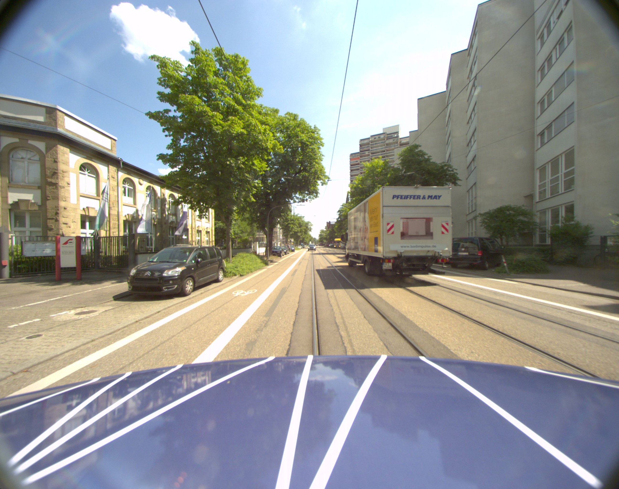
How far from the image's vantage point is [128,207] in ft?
57.9

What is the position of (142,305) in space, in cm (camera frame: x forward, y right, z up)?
(646, -501, -173)

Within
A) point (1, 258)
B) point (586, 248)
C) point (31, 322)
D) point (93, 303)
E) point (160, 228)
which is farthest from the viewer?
point (160, 228)

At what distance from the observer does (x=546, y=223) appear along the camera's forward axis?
17646 millimetres

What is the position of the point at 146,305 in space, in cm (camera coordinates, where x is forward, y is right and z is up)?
(643, -486, -173)

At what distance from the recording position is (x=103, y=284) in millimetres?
8789

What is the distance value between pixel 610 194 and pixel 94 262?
30556 mm

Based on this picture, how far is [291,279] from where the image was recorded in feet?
34.2

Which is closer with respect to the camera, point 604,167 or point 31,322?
point 31,322

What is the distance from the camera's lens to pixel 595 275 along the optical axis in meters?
10.5

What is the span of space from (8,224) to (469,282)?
23577 millimetres

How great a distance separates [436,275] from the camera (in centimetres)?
698

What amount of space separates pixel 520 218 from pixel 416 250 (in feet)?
72.9

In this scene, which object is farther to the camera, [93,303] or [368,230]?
[368,230]

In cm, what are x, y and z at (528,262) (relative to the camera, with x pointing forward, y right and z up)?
(1133, 1138, -78)

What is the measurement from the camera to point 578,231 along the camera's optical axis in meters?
13.9

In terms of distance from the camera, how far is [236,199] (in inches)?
447

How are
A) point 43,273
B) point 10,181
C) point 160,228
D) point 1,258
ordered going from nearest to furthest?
point 1,258 < point 43,273 < point 10,181 < point 160,228

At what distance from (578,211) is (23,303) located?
27.3 m

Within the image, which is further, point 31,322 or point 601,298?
point 601,298

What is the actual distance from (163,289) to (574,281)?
599 inches

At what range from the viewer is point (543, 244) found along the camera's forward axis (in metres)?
18.3

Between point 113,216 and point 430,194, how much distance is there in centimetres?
2071
